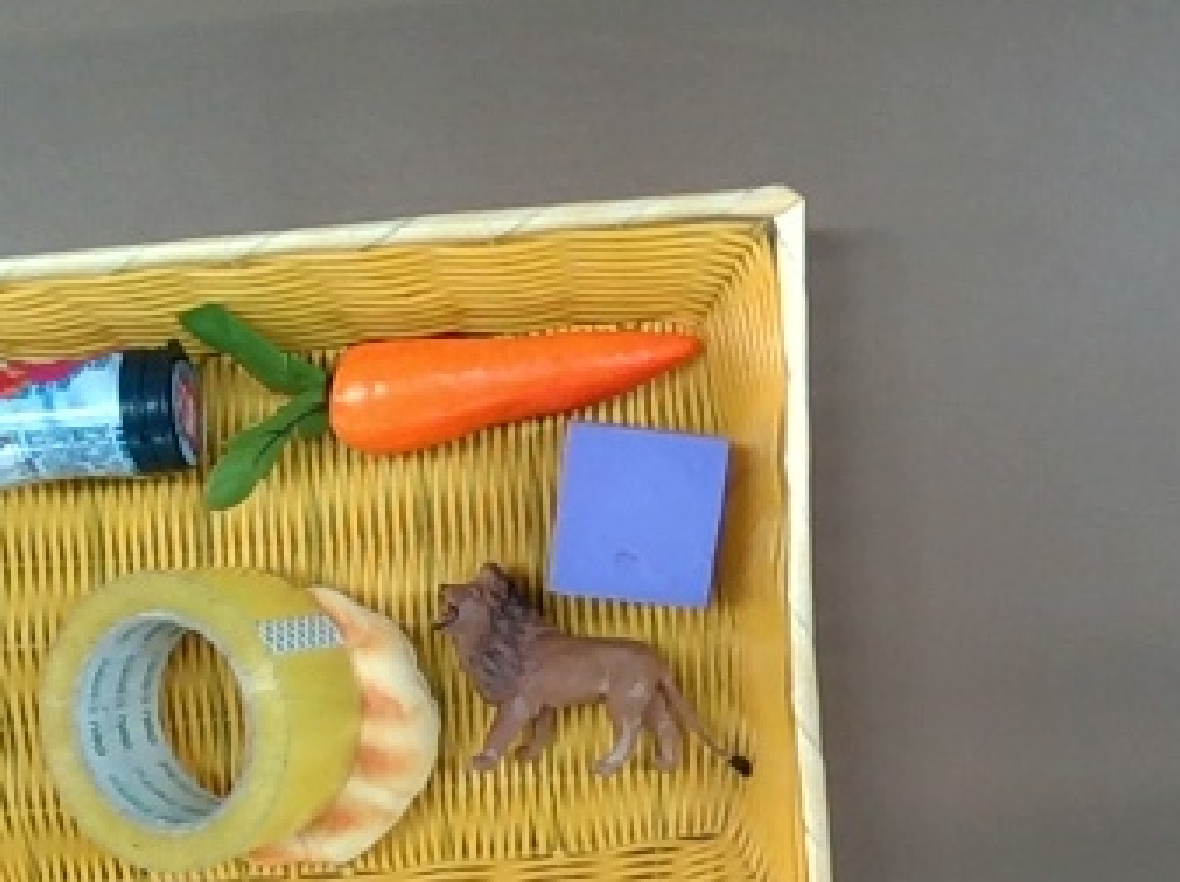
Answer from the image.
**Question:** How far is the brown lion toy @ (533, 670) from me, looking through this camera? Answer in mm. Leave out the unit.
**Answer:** 531

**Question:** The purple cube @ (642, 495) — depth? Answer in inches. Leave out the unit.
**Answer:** 19.4

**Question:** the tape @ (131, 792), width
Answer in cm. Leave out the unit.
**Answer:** 11.9

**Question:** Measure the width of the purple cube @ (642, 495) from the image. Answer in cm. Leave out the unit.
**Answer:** 5.8

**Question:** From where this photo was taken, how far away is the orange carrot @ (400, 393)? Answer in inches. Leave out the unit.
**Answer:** 20.1

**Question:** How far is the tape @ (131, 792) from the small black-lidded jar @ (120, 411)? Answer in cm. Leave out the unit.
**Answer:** 14.4

